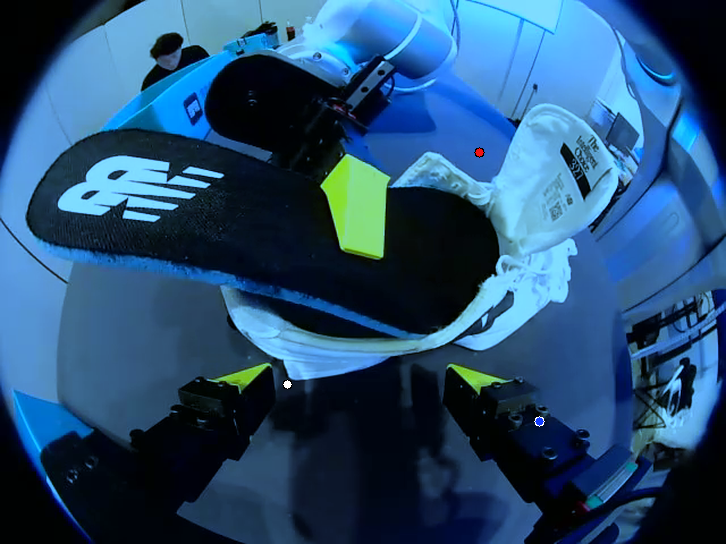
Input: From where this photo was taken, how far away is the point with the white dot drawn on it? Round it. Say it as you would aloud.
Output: Seven inches
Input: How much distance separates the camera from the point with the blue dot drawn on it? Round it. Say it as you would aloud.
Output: Two inches
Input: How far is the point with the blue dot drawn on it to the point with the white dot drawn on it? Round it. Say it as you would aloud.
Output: Seven inches
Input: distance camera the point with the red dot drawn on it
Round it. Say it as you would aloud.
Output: Twelve inches
